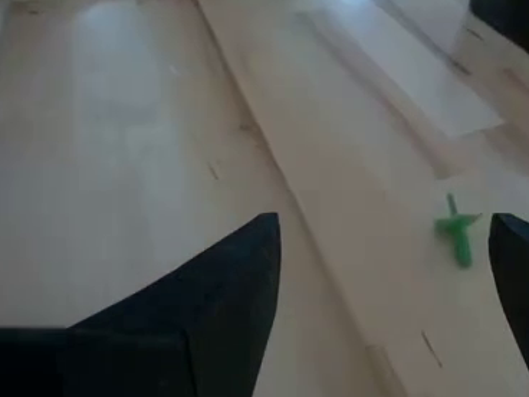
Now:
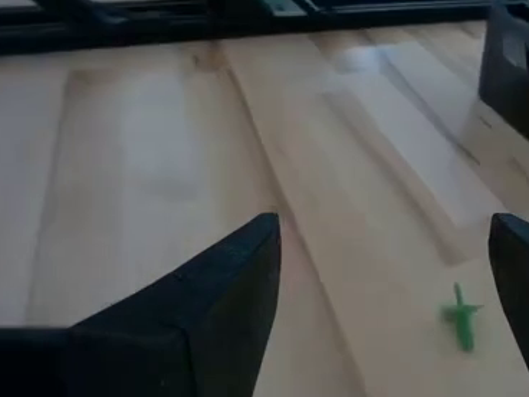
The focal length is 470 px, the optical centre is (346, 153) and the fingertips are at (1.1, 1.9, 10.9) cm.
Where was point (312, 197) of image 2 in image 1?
[286, 118]
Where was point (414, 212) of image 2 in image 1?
[402, 127]
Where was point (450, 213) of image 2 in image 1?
[442, 127]
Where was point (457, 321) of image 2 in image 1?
[453, 235]
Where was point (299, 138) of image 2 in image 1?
[271, 59]
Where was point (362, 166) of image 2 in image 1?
[343, 83]
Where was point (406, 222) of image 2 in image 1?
[392, 137]
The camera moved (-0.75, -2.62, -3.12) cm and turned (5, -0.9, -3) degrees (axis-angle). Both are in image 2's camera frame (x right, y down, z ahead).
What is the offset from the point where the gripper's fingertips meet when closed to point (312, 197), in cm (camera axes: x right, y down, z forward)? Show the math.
Same point in image 1: (286, 118)
Lens distortion: small
Without the rotation = (286, 118) rotated by (-5, 0.9, 3) degrees = (294, 156)
Parallax in y = 156 - 197 = -41 px
Pixels from centre = 156 - 153 = 3 px
Depth = (focal length × move down - pixels from centre × move ahead) / parallax = (470 × (-2.62) - 3 × (-3.12)) / (-41) = (-1231.4 - (-9.36)) / (-41) = -1222.04 / (-41) = 29.8 cm
Right of the camera = (x - centre x) × depth / focal length = (312 - 346) × 29.8 / 470 = -2.2 cm
Down from the camera = (y - centre y) × depth / focal length = (197 - 153) × 29.8 / 470 = 2.8 cm
From the fingertips = (right, down, depth) - fingertips = (-2.2, 2.8, 29.8) - (1.1, 1.9, 10.9) = (-3.3, 0.9, 18.9) cm
Between the fingers? no
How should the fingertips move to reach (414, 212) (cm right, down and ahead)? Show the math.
Same point in image 1: (402, 127)
Lens distortion: small
Without the rotation = (402, 127) rotated by (-5, 0.9, 3) degrees = (410, 171)
Parallax in y = 171 - 212 = -41 px
Pixels from centre = 171 - 153 = 18 px
Depth = (focal length × move down - pixels from centre × move ahead) / parallax = (470 × (-2.62) - 18 × (-3.12)) / (-41) = (-1231.4 - (-56.16)) / (-41) = -1175.24 / (-41) = 28.7 cm
Right of the camera = (x - centre x) × depth / focal length = (414 - 346) × 28.7 / 470 = 4.2 cm
Down from the camera = (y - centre y) × depth / focal length = (212 - 153) × 28.7 / 470 = 3.6 cm
From the fingertips = (right, down, depth) - fingertips = (4.2, 3.6, 28.7) - (1.1, 1.9, 10.9) = (3.1, 1.7, 17.8) cm
Between the fingers? no
